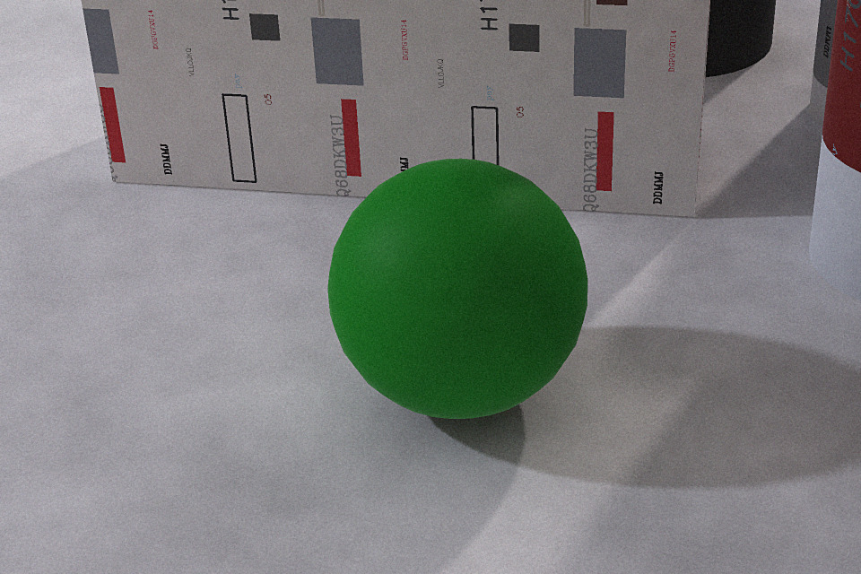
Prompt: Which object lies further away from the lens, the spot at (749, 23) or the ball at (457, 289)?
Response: The spot at (749, 23).

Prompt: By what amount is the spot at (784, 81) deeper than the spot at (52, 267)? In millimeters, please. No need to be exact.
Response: About 94 mm.

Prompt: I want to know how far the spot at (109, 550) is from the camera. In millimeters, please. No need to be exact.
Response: About 354 mm.

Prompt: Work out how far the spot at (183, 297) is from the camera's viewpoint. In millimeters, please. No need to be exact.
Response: About 447 mm.

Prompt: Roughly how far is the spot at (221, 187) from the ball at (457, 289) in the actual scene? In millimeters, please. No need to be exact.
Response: About 174 mm.

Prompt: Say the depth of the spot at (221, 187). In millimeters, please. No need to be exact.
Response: About 502 mm.

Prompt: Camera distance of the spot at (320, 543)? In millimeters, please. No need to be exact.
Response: About 353 mm.

